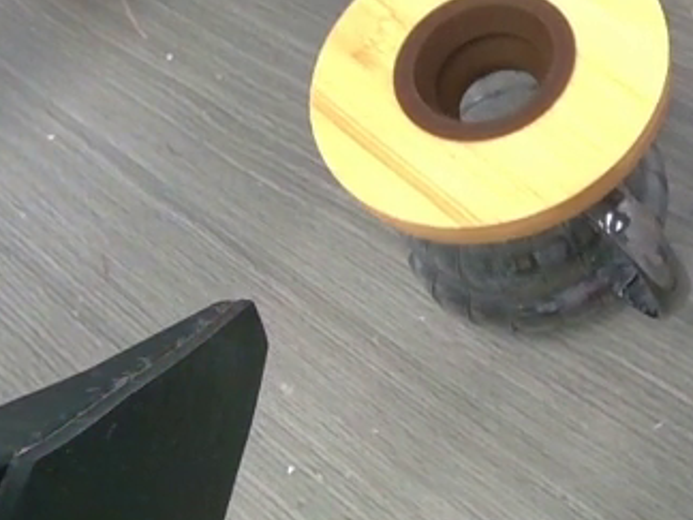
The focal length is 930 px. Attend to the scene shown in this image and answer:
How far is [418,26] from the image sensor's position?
312mm

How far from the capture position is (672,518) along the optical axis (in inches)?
12.33

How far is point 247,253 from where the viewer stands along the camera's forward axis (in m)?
0.44

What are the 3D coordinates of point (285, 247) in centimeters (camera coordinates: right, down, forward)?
(-2.5, -0.6, 42.9)

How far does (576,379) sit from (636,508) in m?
0.05

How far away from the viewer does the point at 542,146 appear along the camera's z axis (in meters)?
0.27

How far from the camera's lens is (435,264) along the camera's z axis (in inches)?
13.70

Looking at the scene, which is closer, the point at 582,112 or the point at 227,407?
the point at 227,407

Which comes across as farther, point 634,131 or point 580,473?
point 580,473

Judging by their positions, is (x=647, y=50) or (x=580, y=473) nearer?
(x=647, y=50)

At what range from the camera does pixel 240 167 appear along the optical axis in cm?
45.9

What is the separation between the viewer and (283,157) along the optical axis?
0.45 m

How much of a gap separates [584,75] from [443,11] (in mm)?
58

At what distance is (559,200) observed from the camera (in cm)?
26.3

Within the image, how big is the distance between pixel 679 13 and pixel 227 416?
33.7cm

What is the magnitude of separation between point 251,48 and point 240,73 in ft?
0.05

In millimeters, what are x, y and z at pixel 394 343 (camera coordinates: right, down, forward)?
(21, 34, 386)

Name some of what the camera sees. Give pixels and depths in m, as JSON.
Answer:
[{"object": "carafe", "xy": [488, 82], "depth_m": 0.312}]
